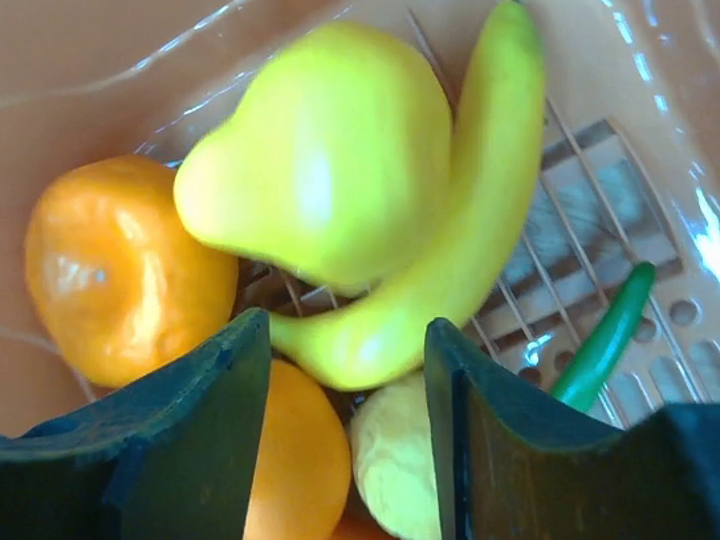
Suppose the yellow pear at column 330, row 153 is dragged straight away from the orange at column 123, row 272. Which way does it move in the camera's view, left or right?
right
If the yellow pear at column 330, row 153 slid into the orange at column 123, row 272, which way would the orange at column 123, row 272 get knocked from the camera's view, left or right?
left
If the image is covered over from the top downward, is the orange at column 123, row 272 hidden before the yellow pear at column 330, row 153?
no
